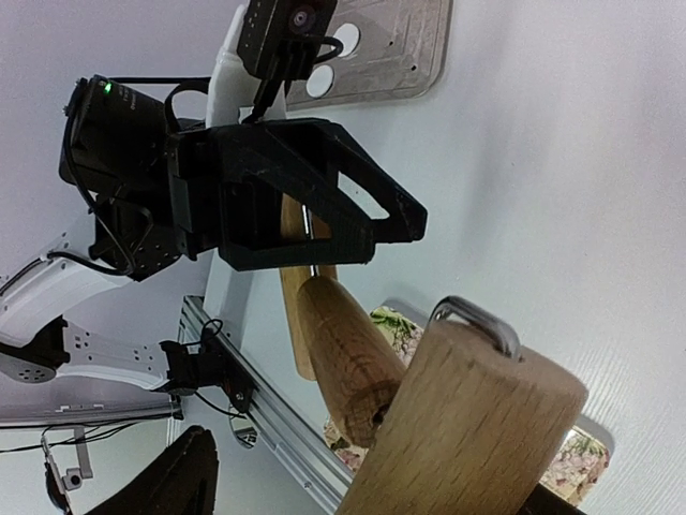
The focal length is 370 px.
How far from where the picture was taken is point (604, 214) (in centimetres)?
25.5

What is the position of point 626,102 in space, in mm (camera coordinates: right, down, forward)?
(257, -137, 235)

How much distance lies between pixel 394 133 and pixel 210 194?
0.310 m

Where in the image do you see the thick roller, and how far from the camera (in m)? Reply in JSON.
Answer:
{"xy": [472, 429], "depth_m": 0.053}

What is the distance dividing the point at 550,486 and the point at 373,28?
59.1 centimetres

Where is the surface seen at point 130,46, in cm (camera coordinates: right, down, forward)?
(-35.5, -36.6, 50.0)

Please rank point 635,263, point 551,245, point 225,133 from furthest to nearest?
point 551,245, point 635,263, point 225,133

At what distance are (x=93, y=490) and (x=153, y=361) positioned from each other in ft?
3.298

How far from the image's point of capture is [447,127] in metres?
0.373

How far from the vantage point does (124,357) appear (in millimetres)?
470

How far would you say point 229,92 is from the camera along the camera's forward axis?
17.3 centimetres

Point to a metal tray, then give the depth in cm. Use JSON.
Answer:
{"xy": [397, 54], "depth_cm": 42.4}

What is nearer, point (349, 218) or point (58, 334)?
point (349, 218)

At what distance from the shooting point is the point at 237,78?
16.8cm

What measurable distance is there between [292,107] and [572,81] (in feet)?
1.417

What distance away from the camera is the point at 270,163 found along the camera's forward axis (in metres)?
0.144

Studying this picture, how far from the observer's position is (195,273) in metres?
0.783

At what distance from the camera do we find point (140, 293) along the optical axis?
709mm

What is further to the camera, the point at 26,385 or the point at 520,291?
the point at 26,385
